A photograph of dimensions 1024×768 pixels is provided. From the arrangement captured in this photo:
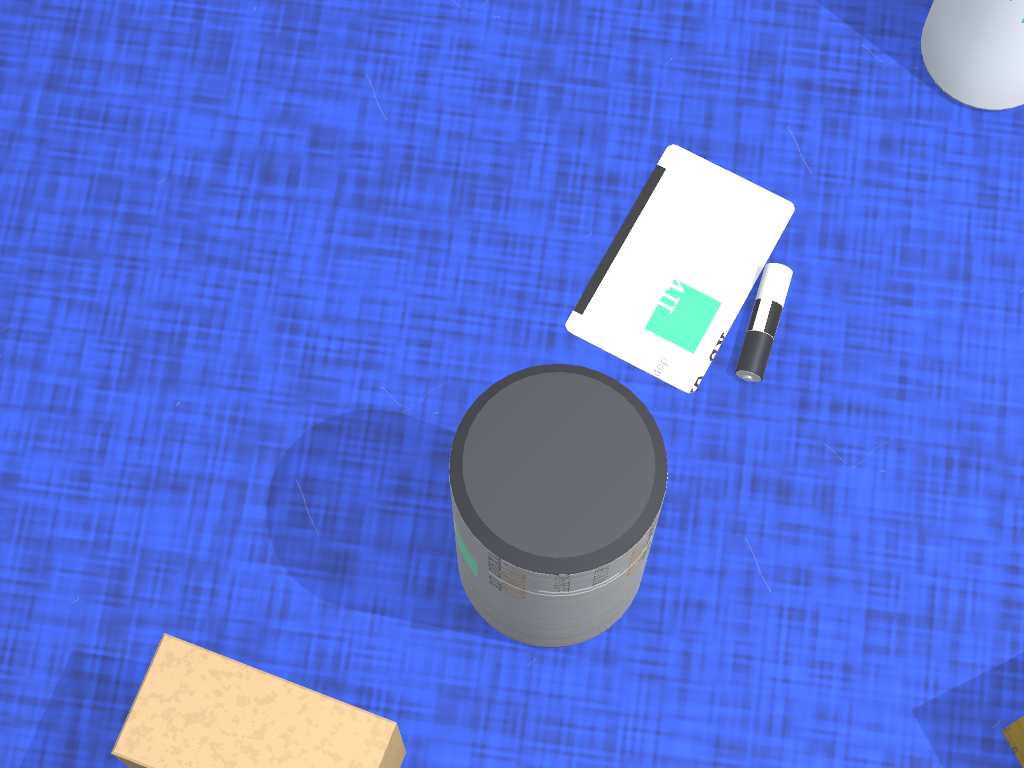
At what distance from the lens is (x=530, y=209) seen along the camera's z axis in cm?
77.9

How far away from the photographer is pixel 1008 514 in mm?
742

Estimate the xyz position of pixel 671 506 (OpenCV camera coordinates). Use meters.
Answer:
(0.057, 0.044, 0.743)

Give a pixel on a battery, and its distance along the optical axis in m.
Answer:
[763, 322], 0.754 m

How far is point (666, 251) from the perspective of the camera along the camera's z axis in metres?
0.773

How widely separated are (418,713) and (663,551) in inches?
4.09

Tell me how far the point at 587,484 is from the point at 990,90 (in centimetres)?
26.0

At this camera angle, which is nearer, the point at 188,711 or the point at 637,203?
the point at 188,711

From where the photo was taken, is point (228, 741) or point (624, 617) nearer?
point (228, 741)

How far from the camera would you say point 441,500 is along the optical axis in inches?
29.27

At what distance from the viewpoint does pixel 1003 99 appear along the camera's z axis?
30.65 inches

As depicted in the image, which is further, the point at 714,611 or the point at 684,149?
the point at 684,149

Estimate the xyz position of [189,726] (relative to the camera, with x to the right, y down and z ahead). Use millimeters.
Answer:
(-101, 108, 651)

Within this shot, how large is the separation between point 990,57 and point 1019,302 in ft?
0.299

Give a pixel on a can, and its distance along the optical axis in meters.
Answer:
[555,502], 0.617 meters

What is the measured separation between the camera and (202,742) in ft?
2.130

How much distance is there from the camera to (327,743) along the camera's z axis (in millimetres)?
649

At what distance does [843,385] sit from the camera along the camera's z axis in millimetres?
757

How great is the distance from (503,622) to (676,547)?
0.074 metres
